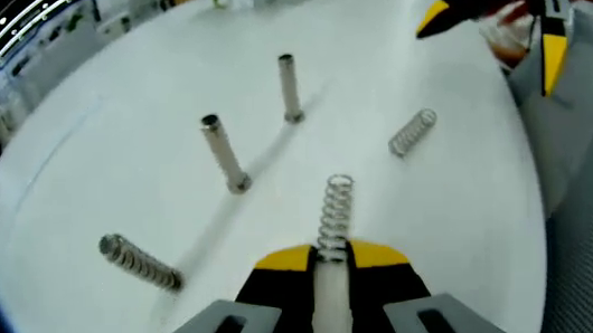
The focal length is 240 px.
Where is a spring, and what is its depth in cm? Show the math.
Location: (337, 210)
Edge pixels: (321, 215), (351, 220)
Size in pixels = √((351 − 321)² + (220 − 215)²) = 30 px
Real size ≈ 1.8 cm
Depth = focal length × real size / size in pixels = 240 × 1.8 / 30 = 14.4 cm
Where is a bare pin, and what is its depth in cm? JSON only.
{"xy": [225, 153], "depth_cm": 12.8}
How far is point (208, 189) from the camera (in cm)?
15.2
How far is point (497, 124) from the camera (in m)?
0.189
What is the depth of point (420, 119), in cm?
18.2
